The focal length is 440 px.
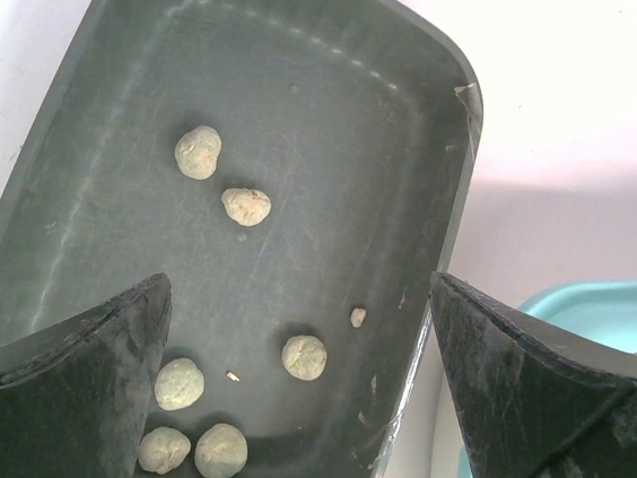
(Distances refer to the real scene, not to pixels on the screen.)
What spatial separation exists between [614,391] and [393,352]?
0.247m

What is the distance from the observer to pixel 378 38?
316 millimetres

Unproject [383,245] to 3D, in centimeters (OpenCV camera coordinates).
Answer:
(5.1, 0.5, 34.6)

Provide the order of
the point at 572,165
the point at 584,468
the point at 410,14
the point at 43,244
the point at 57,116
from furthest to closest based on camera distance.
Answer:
1. the point at 572,165
2. the point at 410,14
3. the point at 43,244
4. the point at 57,116
5. the point at 584,468

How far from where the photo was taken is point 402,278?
0.326m

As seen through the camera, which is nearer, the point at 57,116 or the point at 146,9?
the point at 57,116

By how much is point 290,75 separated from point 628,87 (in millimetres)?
331

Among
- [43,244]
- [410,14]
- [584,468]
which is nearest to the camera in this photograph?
[584,468]

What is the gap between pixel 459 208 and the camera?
0.975 feet

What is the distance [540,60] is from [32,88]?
1.352 feet

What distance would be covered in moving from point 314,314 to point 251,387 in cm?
6.8

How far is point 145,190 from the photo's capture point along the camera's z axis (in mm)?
299

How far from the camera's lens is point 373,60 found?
1.097ft

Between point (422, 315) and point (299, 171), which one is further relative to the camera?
point (299, 171)

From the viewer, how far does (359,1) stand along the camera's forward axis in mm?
288

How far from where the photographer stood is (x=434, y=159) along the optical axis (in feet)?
1.100

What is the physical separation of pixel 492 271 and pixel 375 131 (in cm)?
15.3

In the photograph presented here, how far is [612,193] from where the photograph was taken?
411mm

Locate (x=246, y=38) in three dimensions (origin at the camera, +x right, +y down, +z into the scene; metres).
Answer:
(-0.053, -0.148, 0.320)

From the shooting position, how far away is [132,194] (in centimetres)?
29.7

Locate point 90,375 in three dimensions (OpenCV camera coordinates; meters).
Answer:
(-0.049, 0.029, 0.093)

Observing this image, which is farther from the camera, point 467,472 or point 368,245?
point 368,245

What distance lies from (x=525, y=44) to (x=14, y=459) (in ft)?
1.480
